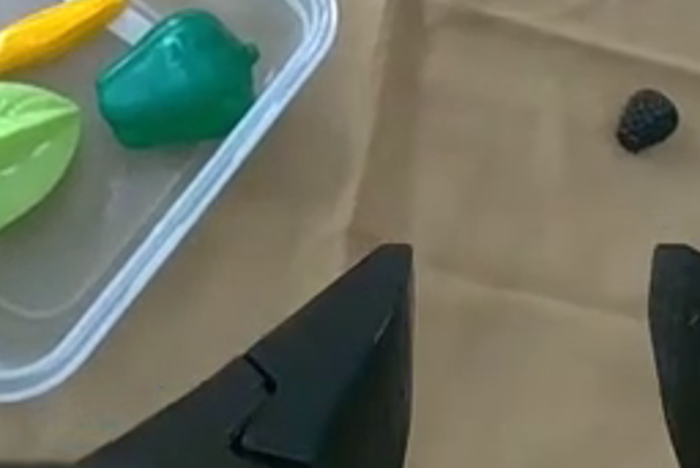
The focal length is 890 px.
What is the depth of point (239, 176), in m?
0.34
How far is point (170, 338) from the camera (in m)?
0.32
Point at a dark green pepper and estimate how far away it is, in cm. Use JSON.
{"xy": [179, 86], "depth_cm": 30.9}
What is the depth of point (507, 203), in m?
0.36
